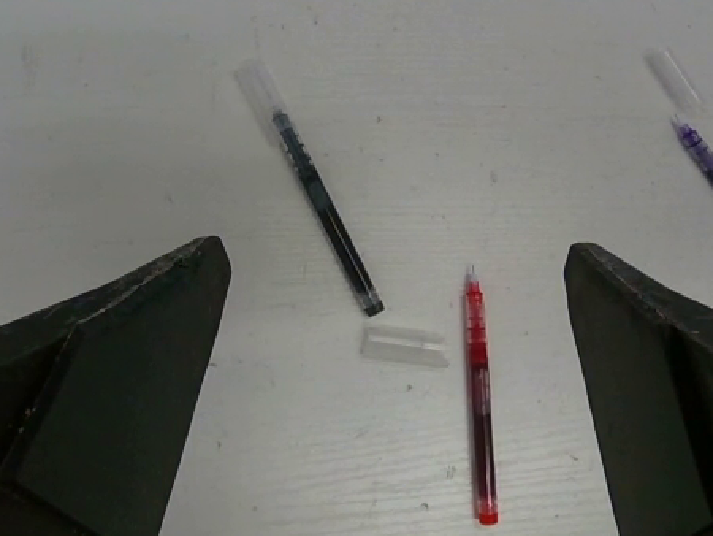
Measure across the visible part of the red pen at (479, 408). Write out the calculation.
Real size ≈ 12.4 cm
Endpoints: (470, 268), (487, 525)
Size in pixels = sqrt((487 - 470)^2 + (525 - 268)^2) = 258 px
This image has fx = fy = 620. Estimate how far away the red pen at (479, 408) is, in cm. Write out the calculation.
Depth = focal length * real size / size in pixels = 620 * 12.4 / 258 = 29.8 cm
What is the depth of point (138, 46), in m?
0.31
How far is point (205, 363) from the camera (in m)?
0.14
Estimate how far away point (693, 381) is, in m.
0.08
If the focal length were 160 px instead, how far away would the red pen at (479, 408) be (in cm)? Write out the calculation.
Depth = focal length * real size / size in pixels = 160 * 12.4 / 258 = 7.7 cm
